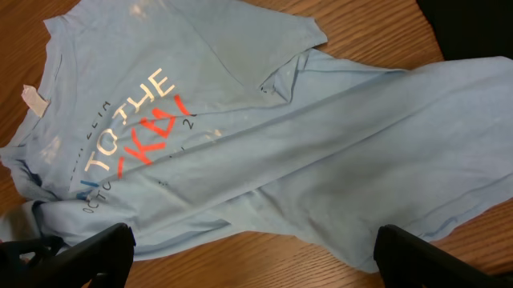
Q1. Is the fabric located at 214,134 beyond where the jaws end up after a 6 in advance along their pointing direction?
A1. Yes.

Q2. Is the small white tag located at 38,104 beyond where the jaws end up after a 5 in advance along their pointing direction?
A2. Yes.

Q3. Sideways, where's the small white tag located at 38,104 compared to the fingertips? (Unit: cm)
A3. 32 cm to the left.

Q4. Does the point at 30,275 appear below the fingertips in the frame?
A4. Yes.

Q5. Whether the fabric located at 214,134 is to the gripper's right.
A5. No.

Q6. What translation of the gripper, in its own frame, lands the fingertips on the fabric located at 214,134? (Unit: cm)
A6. 5 cm to the left, 6 cm down, 23 cm forward.

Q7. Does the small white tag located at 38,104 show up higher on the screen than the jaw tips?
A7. Yes.

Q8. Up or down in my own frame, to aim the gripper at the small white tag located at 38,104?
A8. Down.

